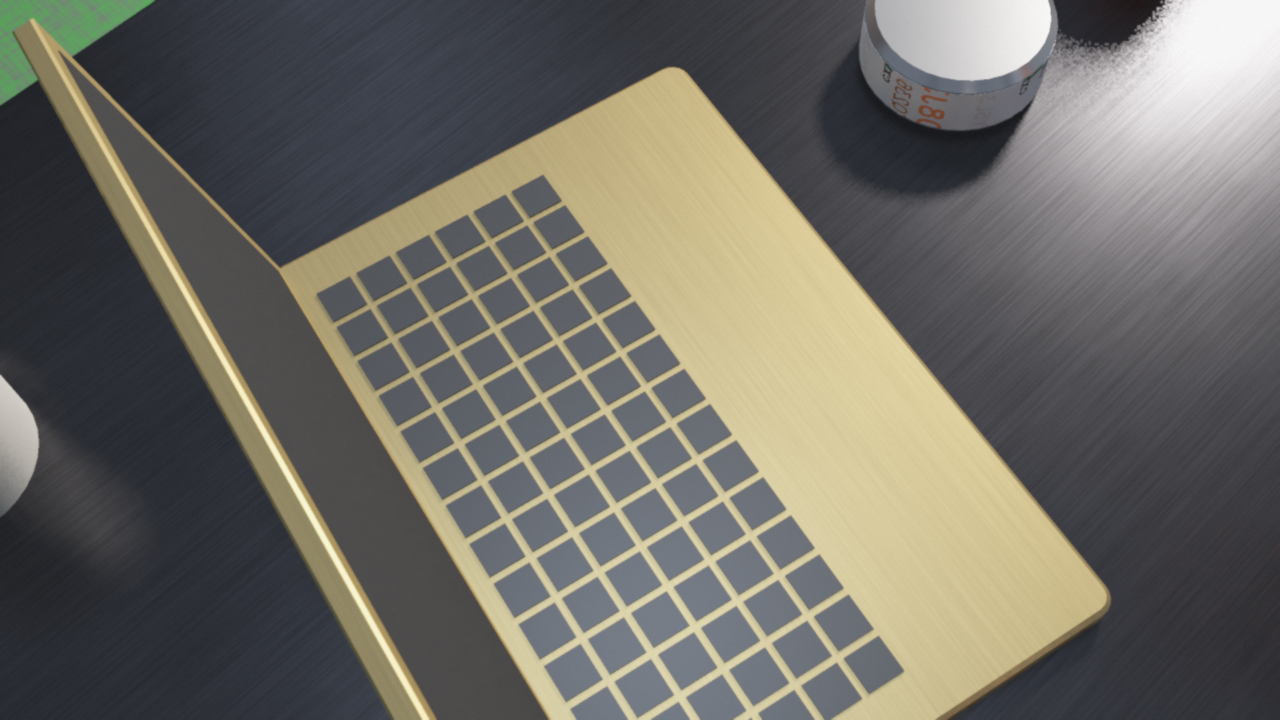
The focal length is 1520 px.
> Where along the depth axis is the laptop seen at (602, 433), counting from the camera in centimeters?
The camera is 60.6 centimetres from the laptop seen at (602, 433).
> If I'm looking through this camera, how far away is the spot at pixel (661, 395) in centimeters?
Estimated at 61.3 centimetres.
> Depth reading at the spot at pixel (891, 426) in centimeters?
The camera is 60.5 centimetres from the spot at pixel (891, 426).
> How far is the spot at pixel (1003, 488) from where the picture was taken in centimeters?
59.1 centimetres from the camera.
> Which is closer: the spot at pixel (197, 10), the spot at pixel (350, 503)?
The spot at pixel (350, 503), by the look of it.
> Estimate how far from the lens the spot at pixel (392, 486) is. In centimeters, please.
Estimated at 55.1 centimetres.
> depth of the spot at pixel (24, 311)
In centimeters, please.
65.6 centimetres.
